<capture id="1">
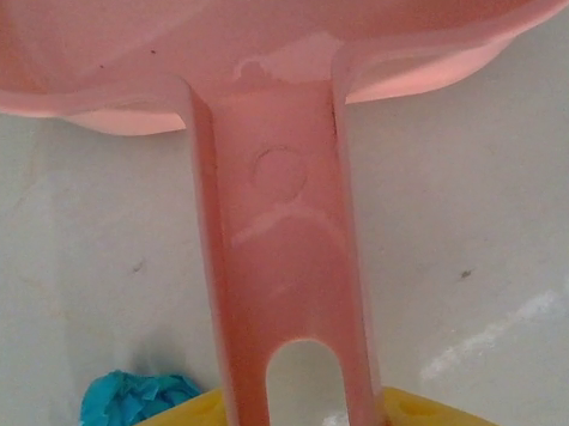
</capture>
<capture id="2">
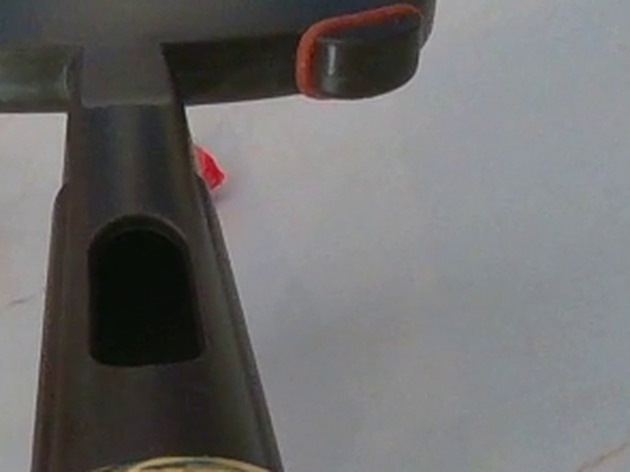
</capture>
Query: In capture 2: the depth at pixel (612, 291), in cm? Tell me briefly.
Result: The distance between the lens and pixel (612, 291) is 32.1 centimetres.
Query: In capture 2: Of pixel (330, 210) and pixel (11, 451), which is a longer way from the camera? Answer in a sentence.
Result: Comparing pixel (330, 210) with pixel (11, 451), the object at greater depth is pixel (330, 210).
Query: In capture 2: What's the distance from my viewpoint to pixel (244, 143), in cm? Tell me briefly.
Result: Looking through the camera, pixel (244, 143) is about 44.2 centimetres away.
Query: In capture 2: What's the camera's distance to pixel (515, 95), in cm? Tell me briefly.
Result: The distance from the camera to pixel (515, 95) is 41.1 centimetres.
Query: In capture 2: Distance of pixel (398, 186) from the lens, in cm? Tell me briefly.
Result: The camera's distance to pixel (398, 186) comes out to 38.8 centimetres.
